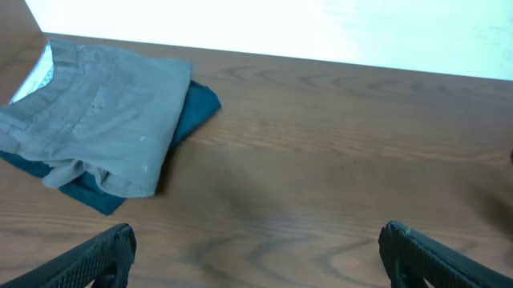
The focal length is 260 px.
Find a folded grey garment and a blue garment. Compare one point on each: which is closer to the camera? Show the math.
Folded grey garment: at (97, 120), depth: about 41.5 cm
Blue garment: at (199, 110), depth: about 52.0 cm
Depths: 41.5 < 52.0
Closer: folded grey garment
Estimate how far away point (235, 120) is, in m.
0.578
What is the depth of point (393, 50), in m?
0.733
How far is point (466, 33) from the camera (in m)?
0.692
